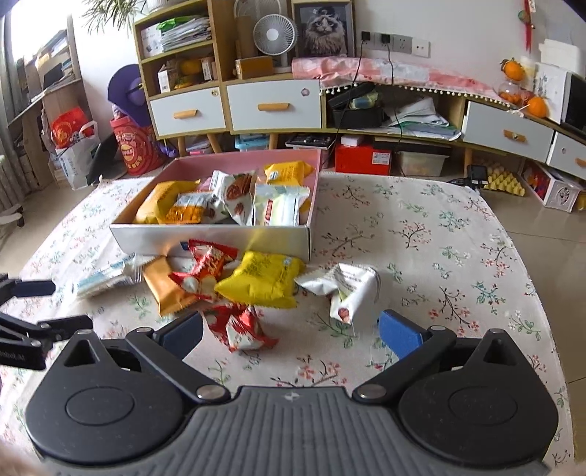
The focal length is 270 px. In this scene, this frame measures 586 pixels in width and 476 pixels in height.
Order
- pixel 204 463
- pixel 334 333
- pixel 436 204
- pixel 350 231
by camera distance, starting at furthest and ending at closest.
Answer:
pixel 436 204 → pixel 350 231 → pixel 334 333 → pixel 204 463

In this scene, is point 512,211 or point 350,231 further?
point 512,211

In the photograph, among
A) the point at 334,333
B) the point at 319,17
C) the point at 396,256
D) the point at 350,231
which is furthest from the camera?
the point at 319,17

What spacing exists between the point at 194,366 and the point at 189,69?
1276 millimetres

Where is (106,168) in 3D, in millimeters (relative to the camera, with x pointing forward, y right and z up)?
(1392, -1168, 509)

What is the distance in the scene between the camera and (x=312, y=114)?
3.077 ft

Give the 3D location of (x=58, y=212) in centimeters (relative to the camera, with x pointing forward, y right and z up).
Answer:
(116.7, -138.0, 21.5)

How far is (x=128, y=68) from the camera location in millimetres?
937

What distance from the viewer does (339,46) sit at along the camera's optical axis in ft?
3.044

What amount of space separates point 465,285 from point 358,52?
113.2 cm

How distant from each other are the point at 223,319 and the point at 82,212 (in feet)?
1.473

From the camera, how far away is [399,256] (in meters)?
0.280

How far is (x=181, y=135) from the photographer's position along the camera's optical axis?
1090mm

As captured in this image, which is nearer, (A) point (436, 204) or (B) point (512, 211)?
(A) point (436, 204)

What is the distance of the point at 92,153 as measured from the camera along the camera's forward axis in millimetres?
1269

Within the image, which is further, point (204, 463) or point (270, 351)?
point (270, 351)

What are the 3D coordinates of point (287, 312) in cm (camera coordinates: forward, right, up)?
(23.7, -0.3, -5.6)

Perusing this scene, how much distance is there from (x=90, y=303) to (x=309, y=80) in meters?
0.945

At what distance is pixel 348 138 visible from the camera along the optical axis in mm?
1005

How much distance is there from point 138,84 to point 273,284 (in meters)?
1.312

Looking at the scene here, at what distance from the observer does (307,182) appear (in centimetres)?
34.6

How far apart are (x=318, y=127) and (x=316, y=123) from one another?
0.049 feet

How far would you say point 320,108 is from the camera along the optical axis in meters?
0.915
